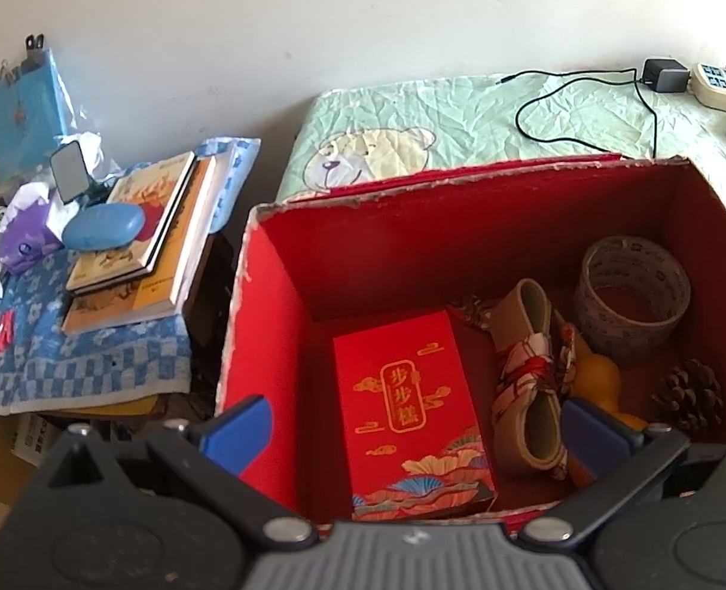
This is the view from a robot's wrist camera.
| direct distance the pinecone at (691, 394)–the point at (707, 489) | 217 mm. |
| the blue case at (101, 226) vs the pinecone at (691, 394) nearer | The pinecone. |
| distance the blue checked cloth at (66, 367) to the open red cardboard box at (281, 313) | 338 mm. |
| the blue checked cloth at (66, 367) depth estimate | 437 mm. |
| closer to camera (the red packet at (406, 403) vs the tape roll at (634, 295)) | The red packet. |
